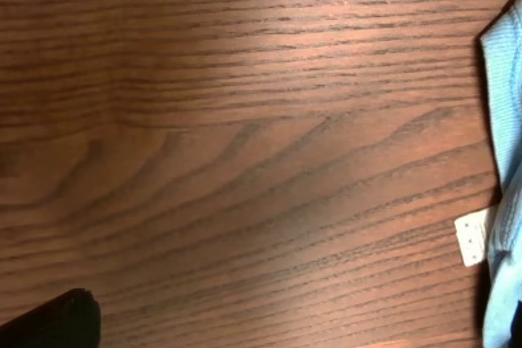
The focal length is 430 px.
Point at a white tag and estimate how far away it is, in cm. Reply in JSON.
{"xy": [473, 225], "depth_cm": 20.6}
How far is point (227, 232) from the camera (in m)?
0.189
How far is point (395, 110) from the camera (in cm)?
18.4
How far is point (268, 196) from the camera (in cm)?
18.7
